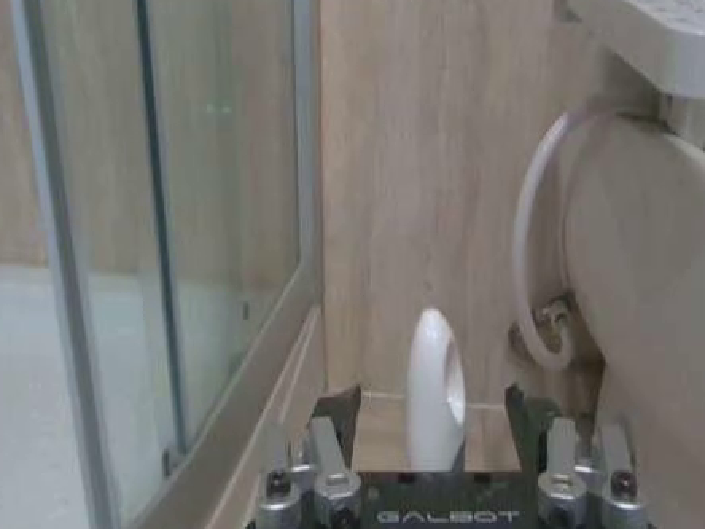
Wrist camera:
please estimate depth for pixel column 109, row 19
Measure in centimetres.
The camera is separated from pixel column 109, row 19 by 35.6cm.

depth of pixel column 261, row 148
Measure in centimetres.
The range from the camera to pixel column 261, row 148 is 64.1cm.

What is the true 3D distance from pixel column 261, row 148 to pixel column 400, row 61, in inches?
As the crow flies, pixel column 261, row 148 to pixel column 400, row 61 is 7.8in.

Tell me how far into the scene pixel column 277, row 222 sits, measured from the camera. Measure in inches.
Pixel column 277, row 222 lies at roughly 28.2in from the camera.

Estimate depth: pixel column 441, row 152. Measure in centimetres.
Measured from the camera, pixel column 441, row 152 is 69.4cm away.

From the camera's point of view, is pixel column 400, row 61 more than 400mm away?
yes

